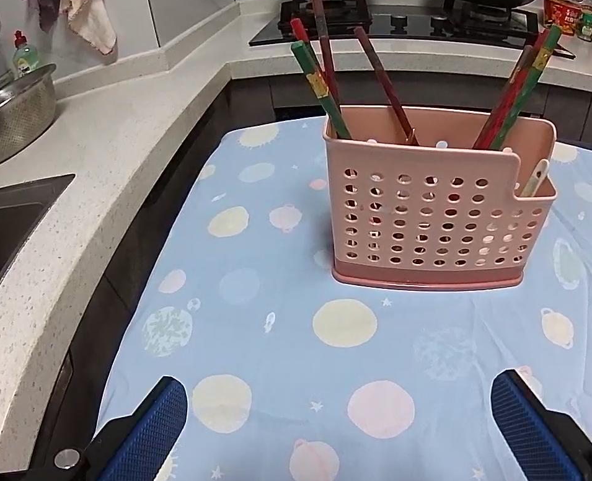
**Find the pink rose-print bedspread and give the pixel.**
pink rose-print bedspread not visible

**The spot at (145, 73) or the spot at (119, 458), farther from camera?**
the spot at (145, 73)

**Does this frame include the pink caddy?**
yes

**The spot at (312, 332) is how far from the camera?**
12.1 inches

